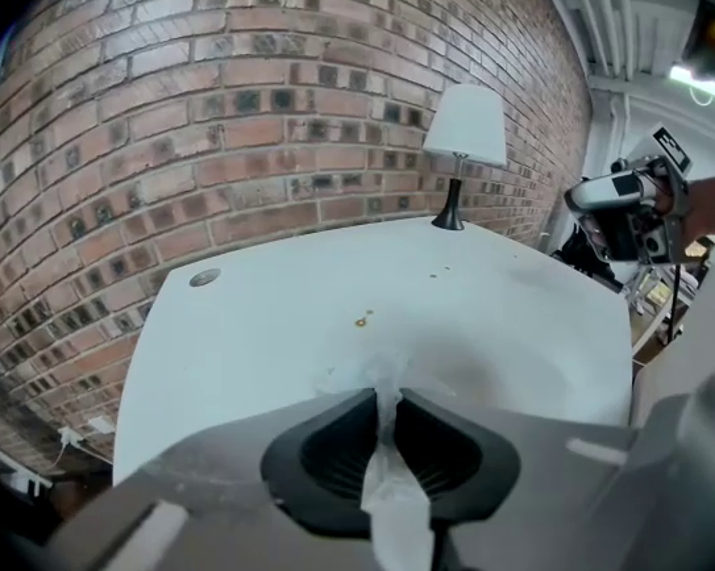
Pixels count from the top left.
* **the crumb at (364, 321) distance from lens (mm):** 222
* **nearer of the point at (477, 354) and the point at (433, 162):** point at (477, 354)
* **range to the point at (386, 155) (mm):** 459
* **distance from camera to the point at (445, 409) (mm):** 74
